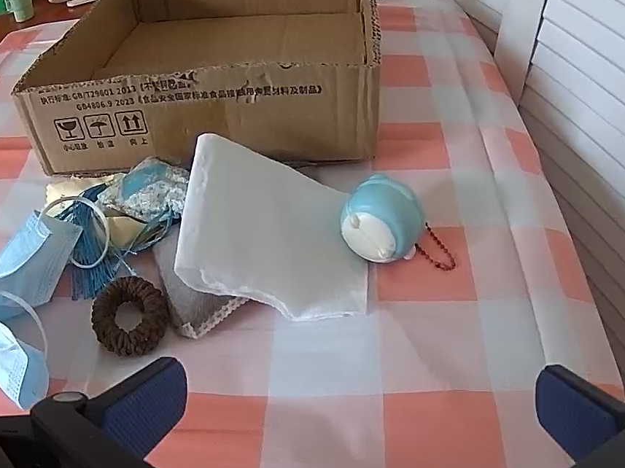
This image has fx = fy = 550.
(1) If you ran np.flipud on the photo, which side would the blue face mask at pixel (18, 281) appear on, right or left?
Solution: left
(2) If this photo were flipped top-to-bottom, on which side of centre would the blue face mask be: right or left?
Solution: left
